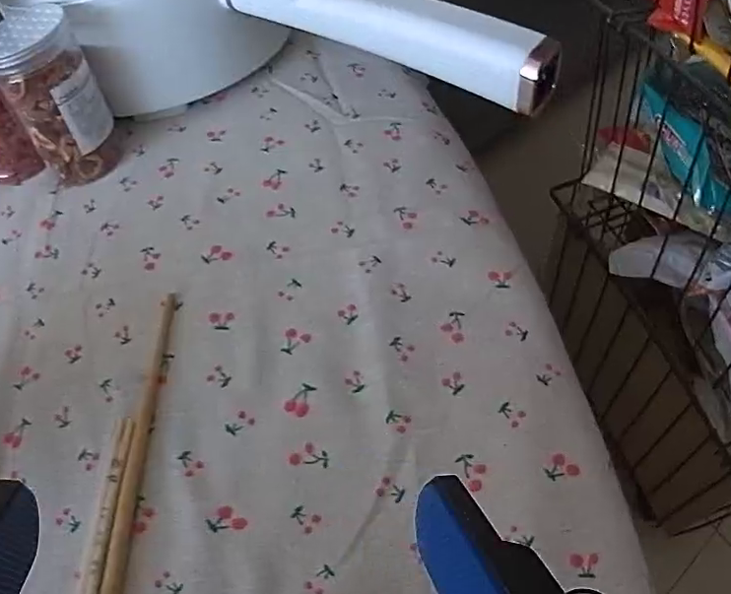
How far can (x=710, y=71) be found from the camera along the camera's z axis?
0.286 metres

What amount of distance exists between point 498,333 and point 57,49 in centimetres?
29.0

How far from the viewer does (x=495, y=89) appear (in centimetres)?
28.2

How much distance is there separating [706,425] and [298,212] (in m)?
0.314

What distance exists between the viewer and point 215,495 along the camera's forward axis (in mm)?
253

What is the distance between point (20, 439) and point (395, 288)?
8.31 inches

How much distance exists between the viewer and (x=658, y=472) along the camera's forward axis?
1.518ft

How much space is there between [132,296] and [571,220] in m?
0.343

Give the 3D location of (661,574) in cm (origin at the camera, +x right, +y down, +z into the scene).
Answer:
(30.4, 25.8, 50.0)

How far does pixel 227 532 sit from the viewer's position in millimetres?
243

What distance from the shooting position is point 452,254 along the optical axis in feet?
1.078

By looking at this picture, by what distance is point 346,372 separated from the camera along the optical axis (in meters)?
0.289

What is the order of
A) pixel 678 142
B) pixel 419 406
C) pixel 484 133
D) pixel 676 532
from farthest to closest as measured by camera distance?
1. pixel 484 133
2. pixel 676 532
3. pixel 678 142
4. pixel 419 406

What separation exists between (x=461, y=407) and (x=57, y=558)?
0.199 m

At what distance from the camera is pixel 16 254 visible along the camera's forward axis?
0.341 m

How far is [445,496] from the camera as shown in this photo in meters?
0.107

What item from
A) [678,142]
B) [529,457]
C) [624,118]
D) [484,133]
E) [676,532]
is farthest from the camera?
[624,118]

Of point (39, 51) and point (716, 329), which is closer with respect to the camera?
point (39, 51)

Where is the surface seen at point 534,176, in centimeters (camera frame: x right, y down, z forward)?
(23.0, -15.9, 78.3)

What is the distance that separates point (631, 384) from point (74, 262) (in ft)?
1.414

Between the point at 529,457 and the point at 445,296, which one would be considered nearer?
the point at 529,457

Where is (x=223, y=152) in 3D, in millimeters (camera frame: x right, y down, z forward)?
(-92, -97, 387)

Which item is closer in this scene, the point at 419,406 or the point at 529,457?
the point at 529,457
